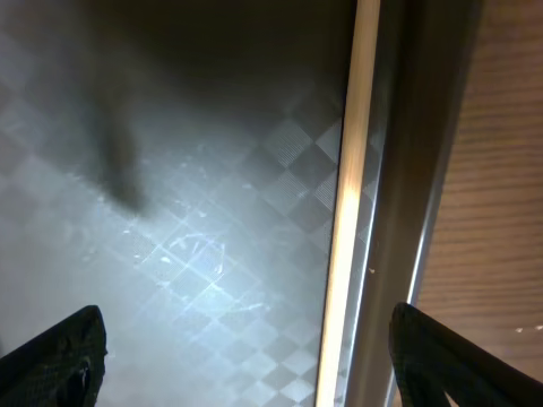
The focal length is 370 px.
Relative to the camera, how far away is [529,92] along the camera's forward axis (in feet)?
0.424

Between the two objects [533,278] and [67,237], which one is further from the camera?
[533,278]

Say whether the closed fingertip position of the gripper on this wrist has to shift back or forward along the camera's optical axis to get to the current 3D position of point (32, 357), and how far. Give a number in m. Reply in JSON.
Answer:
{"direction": "back", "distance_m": 0.032}

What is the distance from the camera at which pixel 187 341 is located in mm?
149

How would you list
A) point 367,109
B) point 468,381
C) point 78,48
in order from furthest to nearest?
point 367,109 > point 78,48 > point 468,381

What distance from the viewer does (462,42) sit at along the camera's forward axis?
4.67 inches

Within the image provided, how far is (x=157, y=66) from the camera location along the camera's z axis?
0.347ft

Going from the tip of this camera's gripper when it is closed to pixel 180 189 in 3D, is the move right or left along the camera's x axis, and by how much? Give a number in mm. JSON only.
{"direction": "left", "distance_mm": 22}

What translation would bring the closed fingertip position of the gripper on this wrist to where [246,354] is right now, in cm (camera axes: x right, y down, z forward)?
(-0.2, 3.0, 6.2)

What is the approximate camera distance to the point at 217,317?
14.6cm

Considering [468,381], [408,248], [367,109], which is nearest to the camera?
[468,381]

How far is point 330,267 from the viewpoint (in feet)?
0.474

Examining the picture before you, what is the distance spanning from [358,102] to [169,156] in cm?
6.3

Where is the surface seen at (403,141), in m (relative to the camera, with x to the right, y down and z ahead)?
(0.044, -0.021, 0.128)

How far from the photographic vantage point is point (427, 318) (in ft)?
0.280

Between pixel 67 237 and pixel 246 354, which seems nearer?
pixel 67 237

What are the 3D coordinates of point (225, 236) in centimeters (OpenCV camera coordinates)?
(-1.7, 1.2, 13.2)

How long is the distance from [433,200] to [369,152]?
0.034 meters

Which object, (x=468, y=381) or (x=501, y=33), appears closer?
(x=468, y=381)

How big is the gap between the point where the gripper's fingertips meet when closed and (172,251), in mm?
49

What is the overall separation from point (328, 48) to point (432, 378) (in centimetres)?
9.1

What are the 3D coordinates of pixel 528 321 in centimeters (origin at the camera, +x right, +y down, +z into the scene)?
(11.5, 5.3, 17.5)

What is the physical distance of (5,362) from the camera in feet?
0.197

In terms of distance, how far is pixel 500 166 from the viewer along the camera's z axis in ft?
0.458

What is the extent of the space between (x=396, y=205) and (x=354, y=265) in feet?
0.091

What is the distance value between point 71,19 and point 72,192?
2.07 inches

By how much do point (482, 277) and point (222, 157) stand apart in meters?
0.121
